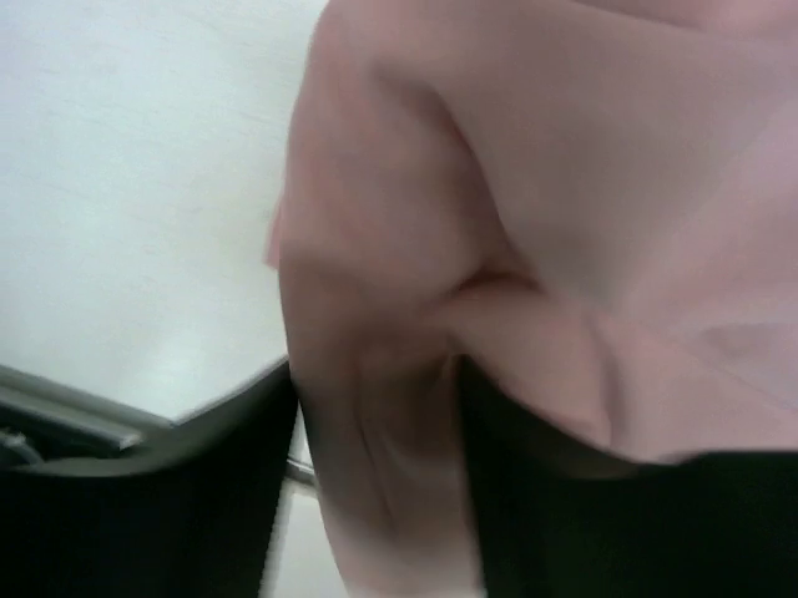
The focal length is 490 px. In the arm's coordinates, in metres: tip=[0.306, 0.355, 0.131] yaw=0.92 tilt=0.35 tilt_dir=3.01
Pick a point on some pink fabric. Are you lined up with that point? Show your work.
Pink fabric: pixel (375, 412)
Going straight down, the gripper lands at: (378, 360)
Error right in the picture ~ 0.003 m
Error up in the picture ~ -0.004 m
Picture right, in the arm's axes = (cos(yaw), sin(yaw)) = (cos(0.92), sin(0.92)) = (0.606, 0.796)
Picture up, in the arm's axes = (-sin(yaw), cos(yaw)) = (-0.796, 0.606)
Move = error right * picture right + error up * picture up = 0.003 * (0.606, 0.796) + (-0.004) * (-0.796, 0.606) = (0.005, 0.000) m
Goal = tip + move = (0.306, 0.355) + (0.005, 0.000) = (0.311, 0.355) m
Length of the move = sqrt(0.005**2 + 0.000**2) = 0.005 m
Lined up (within 0.02 m)? 0.005 < 0.02, so yes
